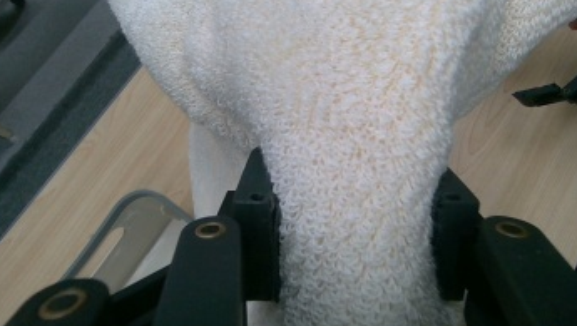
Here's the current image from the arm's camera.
Behind the towel near (358,224), at a greater camera distance, sits the grey bin near (127,229), by 32.9 cm.
The distance from the grey bin near (127,229) to point (489,183) is 39.8 cm.
The photo places point (551,47) at a depth of 41.5 cm.
In camera coordinates, point (489,183) has a depth of 38.9 cm.
The towel near (358,224) and point (2,19) are 207.8 cm apart.
Point (373,156) and point (470,281) sit about 3.3 cm from each other.
Point (551,47) and point (340,224) are 48.0 cm apart.
Checking point (2,19) against point (340,224), the one with less depth is point (340,224).
